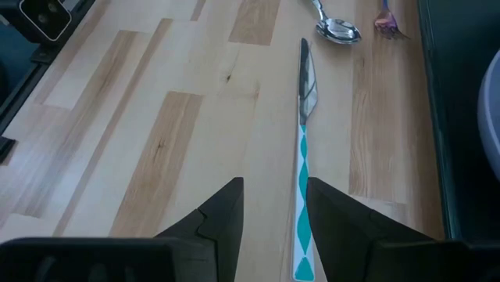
lateral move to align with the fork (centimeters; use signs: + is right) ... 14
lateral move to align with the spoon seen at (336, 30) (centimeters; count right as positive) ... 8
planar end effector move to the teal-striped handle (centimeters; use signs: + is right and down) ... 2, 8
gripper-frame vertical shift to the fork (centimeters; use signs: + is down) ... -8
vertical TCP jog to the spoon seen at (336, 30) in wrist frame (centimeters; use signs: + is down) ... -7
